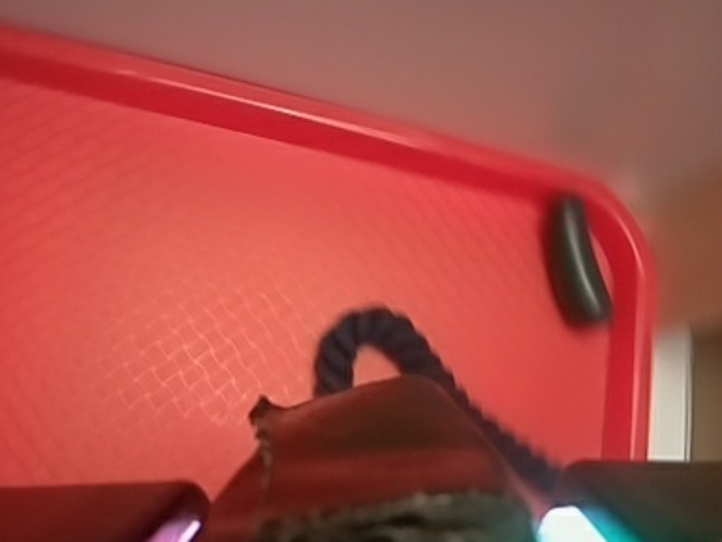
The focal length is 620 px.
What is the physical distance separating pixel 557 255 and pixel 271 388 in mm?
158

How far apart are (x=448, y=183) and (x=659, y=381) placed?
15.2cm

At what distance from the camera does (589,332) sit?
319 mm

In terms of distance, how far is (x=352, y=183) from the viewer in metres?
0.304

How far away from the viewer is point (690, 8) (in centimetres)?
23.6

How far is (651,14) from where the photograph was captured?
241mm

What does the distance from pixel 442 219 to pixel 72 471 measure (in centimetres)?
20.2

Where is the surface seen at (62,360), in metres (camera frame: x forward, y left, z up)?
(0.251, 0.123, -0.037)

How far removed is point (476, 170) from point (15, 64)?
0.711 feet

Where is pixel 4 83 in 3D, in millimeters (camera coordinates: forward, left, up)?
(268, 157, 83)

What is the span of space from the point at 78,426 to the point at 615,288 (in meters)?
0.266

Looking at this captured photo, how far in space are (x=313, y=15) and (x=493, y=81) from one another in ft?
0.279

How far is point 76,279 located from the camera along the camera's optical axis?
259 millimetres

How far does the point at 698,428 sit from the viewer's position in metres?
0.318

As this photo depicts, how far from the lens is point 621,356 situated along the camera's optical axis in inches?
12.33

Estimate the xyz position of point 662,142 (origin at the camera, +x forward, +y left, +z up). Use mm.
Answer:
(299, -146, 63)

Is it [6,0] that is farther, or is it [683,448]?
[683,448]

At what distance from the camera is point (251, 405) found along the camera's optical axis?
10.55 inches

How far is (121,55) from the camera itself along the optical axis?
274mm
